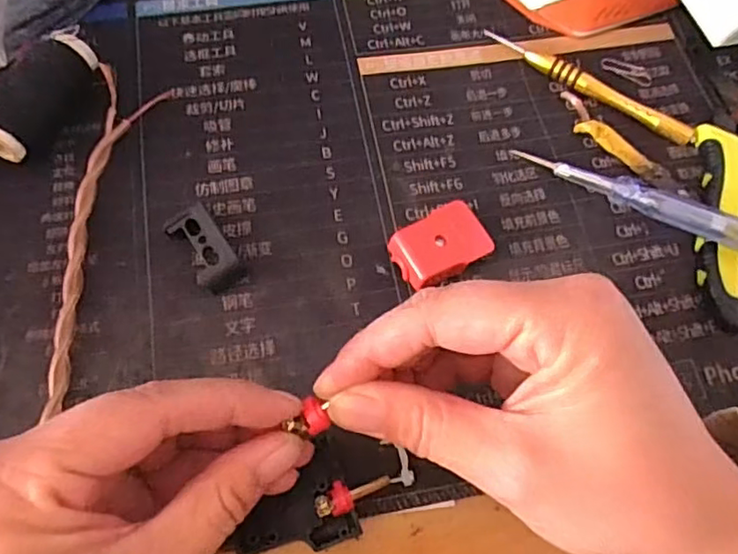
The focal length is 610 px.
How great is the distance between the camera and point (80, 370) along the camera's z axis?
249 millimetres

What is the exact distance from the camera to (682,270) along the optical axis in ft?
0.90

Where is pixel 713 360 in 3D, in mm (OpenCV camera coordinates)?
(149, 36, 266)

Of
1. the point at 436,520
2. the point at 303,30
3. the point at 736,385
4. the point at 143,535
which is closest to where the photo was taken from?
the point at 143,535

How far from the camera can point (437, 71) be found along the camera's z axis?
1.041 ft

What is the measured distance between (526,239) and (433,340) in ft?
0.39

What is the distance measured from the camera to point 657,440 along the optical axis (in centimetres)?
16.5

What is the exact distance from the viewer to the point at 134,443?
0.17 m

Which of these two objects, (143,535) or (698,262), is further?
(698,262)

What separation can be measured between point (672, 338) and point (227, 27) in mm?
266

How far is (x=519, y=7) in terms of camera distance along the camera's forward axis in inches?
12.77

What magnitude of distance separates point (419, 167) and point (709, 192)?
134mm

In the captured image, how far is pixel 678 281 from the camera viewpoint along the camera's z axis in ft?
0.90

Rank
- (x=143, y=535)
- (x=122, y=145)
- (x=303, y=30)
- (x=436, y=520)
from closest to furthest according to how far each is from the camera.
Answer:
(x=143, y=535), (x=436, y=520), (x=122, y=145), (x=303, y=30)

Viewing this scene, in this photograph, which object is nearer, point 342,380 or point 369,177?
point 342,380

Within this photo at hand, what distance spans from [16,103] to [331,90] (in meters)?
0.14

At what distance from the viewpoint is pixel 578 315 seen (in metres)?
0.17

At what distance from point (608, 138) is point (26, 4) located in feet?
0.97

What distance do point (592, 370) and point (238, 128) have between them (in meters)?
0.21

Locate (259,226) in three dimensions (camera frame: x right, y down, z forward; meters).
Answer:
(-0.050, -0.023, 0.279)

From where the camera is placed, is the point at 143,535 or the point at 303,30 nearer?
the point at 143,535

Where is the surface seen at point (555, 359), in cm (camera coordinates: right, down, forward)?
(5.2, 2.3, 16.9)

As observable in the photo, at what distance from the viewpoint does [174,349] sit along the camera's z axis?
25.6cm
